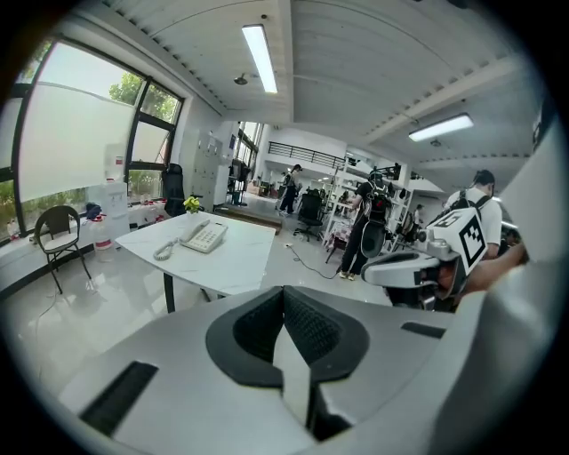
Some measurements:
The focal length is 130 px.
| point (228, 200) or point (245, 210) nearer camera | point (245, 210) |
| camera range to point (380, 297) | 1.57 m |
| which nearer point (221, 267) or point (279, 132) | point (221, 267) |
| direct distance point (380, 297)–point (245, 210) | 3.55 m |
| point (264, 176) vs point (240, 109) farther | point (264, 176) |
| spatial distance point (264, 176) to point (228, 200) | 1.74 m |
